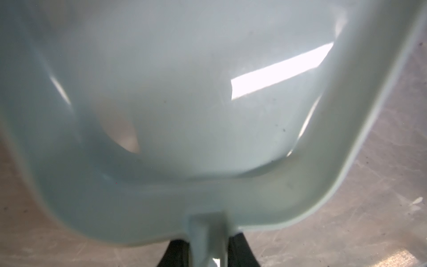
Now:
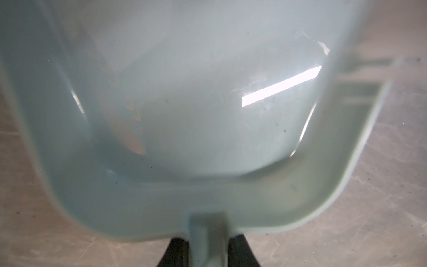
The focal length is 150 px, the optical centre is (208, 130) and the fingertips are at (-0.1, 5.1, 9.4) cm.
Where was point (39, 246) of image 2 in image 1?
[32, 244]
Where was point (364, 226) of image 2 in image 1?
[359, 208]
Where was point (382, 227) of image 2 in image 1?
[375, 208]
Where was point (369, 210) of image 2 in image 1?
[365, 192]
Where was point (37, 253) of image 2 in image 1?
[30, 251]
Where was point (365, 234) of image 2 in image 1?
[359, 215]
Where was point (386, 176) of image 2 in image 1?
[382, 160]
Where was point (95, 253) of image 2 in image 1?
[94, 247]
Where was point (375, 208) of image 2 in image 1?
[370, 190]
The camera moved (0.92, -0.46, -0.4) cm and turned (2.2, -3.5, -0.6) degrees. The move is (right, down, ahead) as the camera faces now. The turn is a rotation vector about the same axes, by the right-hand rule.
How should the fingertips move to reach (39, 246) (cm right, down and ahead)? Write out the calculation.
Same point in image 1: (32, 244)
Lens distortion: small
With the camera's turn undone = (32, 244) rotated by (-2.2, 3.5, 0.6) degrees = (47, 243)
Parallax in x = 47 - 39 = 8 px, too small to triangulate
Estimated depth ~ 9.4 cm
Right of the camera ~ -10.6 cm
Down from the camera ~ 6.9 cm
From the fingertips = (right, down, depth) - fingertips = (-10.6, 6.9, 9.4) - (-0.1, 5.1, 9.4) = (-10.5, 1.8, 0.0) cm
If I closed now, would that point be between the fingertips? no
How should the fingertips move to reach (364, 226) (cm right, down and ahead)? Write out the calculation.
Same point in image 1: (359, 208)
Lens distortion: small
With the camera's turn undone = (359, 208) rotated by (-2.2, 3.5, 0.6) degrees = (382, 223)
Parallax in x = 382 - 364 = 18 px
Pixels from centre = 382 - 208 = 174 px
Depth = (focal length * move right - pixels from centre * move ahead) / parallax = (150 * 0.92 - 174 * (-0.4)) / 18 = (138 - (-69.6)) / 18 = 207.6 / 18 = 11.5 cm
Right of the camera ~ 12.0 cm
Down from the camera ~ 6.8 cm
From the fingertips = (right, down, depth) - fingertips = (12.0, 6.8, 11.5) - (-0.1, 5.1, 9.4) = (12.1, 1.7, 2.1) cm
If I closed now, would that point be between the fingertips? no
